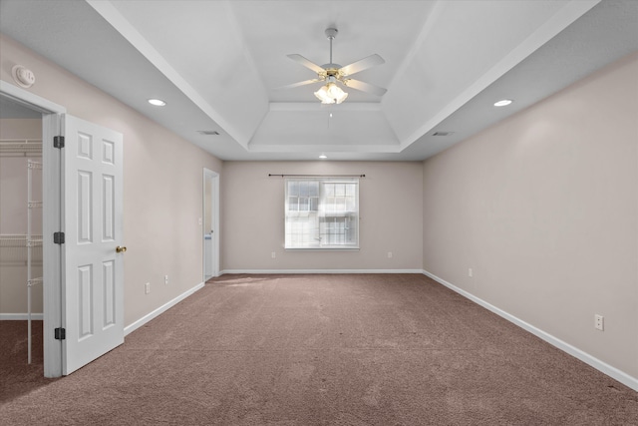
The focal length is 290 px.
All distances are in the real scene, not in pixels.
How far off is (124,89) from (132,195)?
1111 millimetres

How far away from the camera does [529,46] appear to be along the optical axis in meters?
2.16

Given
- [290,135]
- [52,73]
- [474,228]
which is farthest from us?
[290,135]

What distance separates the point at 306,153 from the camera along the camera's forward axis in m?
5.48

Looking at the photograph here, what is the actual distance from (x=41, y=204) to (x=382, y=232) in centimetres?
540

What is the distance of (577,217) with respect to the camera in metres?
2.61

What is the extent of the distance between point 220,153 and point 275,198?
146 centimetres

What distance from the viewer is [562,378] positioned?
7.41ft

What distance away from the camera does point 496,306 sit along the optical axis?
12.4 feet

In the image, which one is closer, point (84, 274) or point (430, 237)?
point (84, 274)

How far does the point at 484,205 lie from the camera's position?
4059mm

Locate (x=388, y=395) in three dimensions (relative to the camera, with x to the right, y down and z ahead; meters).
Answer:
(0.49, 1.30, 2.05)

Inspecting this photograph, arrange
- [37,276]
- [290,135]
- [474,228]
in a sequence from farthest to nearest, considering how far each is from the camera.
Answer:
1. [290,135]
2. [474,228]
3. [37,276]

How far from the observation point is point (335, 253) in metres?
6.31

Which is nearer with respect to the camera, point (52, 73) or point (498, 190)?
point (52, 73)

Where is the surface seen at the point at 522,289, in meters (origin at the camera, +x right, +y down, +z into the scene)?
(2.32, 0.87, 3.29)

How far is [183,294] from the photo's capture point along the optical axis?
445 cm

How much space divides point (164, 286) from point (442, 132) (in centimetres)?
443

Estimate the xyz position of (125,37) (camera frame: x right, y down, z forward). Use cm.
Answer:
(-131, -118, 195)

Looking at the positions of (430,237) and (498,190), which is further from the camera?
(430,237)

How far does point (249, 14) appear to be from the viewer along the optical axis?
8.84ft

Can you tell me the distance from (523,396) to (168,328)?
3385 millimetres

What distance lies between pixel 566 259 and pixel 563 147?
107 centimetres
